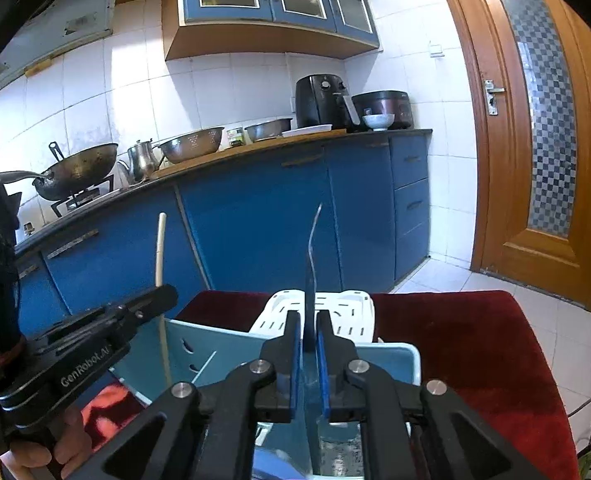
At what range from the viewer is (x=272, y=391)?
6.9cm

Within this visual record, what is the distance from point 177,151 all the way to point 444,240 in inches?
56.29

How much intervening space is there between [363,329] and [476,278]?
1.350 metres

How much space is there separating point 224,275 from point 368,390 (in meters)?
0.641

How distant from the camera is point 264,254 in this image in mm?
732

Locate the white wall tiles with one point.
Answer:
(98, 90)

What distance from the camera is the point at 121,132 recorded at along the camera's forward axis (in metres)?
0.792

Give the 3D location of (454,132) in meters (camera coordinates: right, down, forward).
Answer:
(0.814, -0.575, 1.050)

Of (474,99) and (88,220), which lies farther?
(474,99)

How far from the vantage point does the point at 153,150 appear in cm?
81.8

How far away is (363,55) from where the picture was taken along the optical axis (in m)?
1.242

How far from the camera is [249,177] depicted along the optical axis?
65.1 cm

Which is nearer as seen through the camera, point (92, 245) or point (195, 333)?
point (195, 333)

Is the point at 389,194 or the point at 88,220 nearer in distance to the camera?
the point at 88,220

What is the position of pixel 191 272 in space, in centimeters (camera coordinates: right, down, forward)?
(-26.5, 8.1, 60.9)

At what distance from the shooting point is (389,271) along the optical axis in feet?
3.887

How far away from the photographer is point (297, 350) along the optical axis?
0.290ft

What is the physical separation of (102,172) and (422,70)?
59.25 inches
